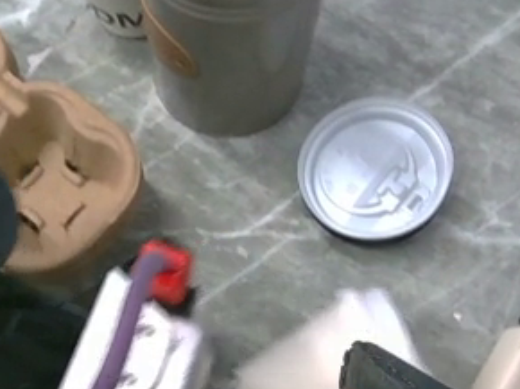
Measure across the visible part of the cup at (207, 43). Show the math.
Physical span: about 9.3 cm
Opposite edges: (149, 41), (309, 47)
Apparent span = sqrt((309 - 149)^2 + (47 - 41)^2) = 160 px
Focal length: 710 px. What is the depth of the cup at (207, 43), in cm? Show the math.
Distance = focal length * physical span / apparent span = 710 * 9.3 / 160 = 41.3 cm
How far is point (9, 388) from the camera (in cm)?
32.2
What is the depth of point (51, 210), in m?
0.446
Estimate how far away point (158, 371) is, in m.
0.255
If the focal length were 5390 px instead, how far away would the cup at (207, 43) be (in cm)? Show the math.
Distance = focal length * physical span / apparent span = 5390 * 9.3 / 160 = 313.3 cm
